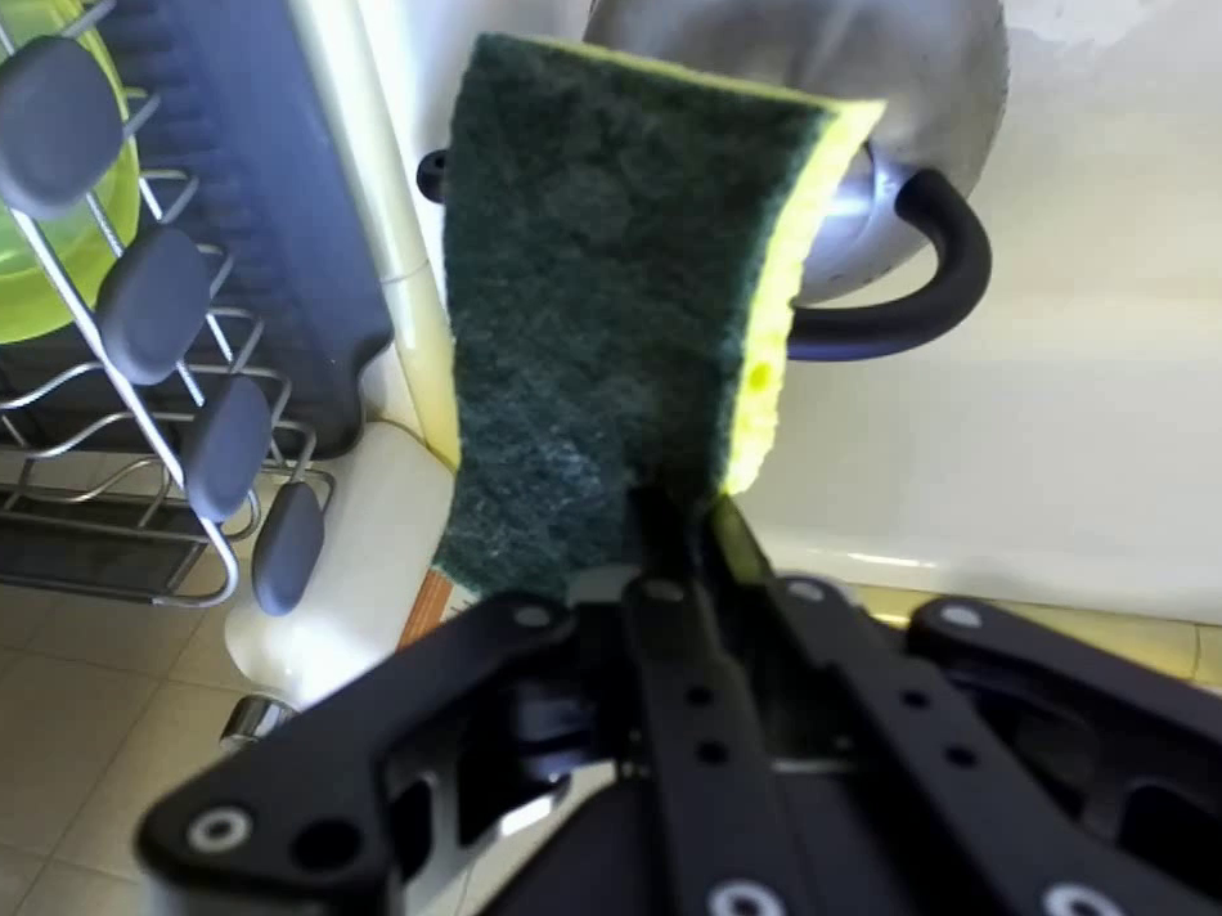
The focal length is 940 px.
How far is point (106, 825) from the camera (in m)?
0.490
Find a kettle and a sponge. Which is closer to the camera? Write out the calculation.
Kettle: pixel (901, 45), depth ≈ 35.9 cm
Sponge: pixel (643, 171), depth ≈ 13.6 cm
Depths: 13.6 < 35.9
Closer to the camera: sponge
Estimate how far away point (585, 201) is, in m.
0.142
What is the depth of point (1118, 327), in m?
0.513
